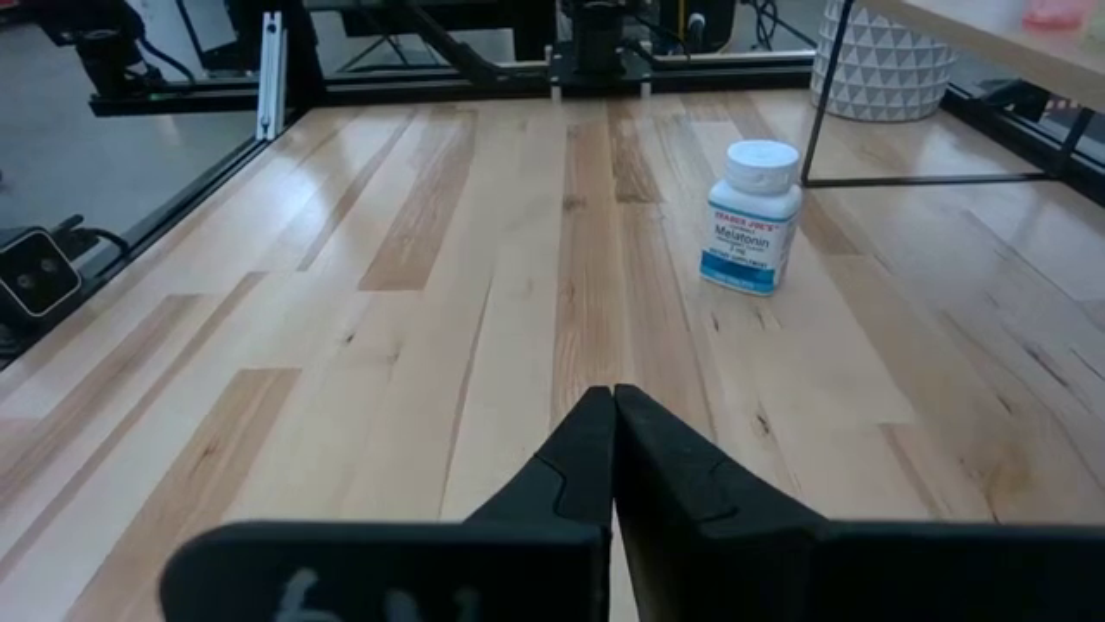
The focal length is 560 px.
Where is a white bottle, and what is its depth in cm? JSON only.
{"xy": [757, 196], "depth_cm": 31.2}
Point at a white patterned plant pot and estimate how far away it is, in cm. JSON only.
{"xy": [895, 63], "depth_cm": 53.4}
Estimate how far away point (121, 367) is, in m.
0.32
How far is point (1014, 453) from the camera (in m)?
0.25
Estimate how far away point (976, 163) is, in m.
0.49
